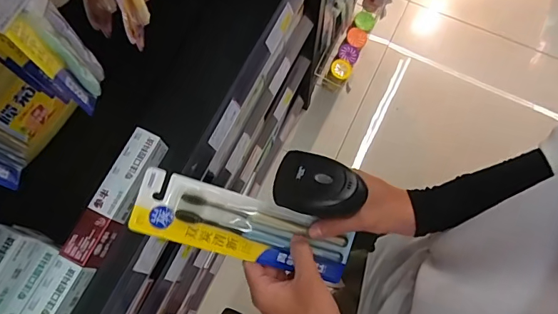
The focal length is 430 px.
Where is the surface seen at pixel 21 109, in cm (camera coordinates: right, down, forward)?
(-38.1, -7.0, 63.7)

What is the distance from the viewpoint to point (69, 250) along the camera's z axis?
65.0 centimetres

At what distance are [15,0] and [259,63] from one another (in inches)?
21.05

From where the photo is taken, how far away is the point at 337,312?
41.2 cm

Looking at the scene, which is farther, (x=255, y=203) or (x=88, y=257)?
(x=88, y=257)

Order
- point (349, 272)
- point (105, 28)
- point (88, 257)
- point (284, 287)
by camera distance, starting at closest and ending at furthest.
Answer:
point (284, 287) → point (105, 28) → point (88, 257) → point (349, 272)

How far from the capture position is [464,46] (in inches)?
68.89

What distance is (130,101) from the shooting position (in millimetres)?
822

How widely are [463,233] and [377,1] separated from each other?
3.991ft

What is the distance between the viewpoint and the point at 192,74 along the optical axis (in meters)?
0.884

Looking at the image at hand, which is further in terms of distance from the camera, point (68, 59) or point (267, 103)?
point (267, 103)

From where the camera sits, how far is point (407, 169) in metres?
1.670

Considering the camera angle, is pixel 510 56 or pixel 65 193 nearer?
pixel 65 193

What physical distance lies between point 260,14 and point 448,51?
1140mm

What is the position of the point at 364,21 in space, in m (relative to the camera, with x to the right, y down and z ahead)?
(0.278, -0.437, 1.391)

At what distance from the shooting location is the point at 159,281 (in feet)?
2.886

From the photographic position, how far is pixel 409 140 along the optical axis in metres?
1.672

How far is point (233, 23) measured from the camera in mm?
913

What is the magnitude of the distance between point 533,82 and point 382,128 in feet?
2.129

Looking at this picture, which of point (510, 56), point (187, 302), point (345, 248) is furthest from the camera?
point (510, 56)

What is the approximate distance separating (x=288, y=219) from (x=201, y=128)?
0.484 m

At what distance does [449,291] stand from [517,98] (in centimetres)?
169.4

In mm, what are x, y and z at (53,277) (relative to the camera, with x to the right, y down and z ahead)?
(-334, 179, 636)
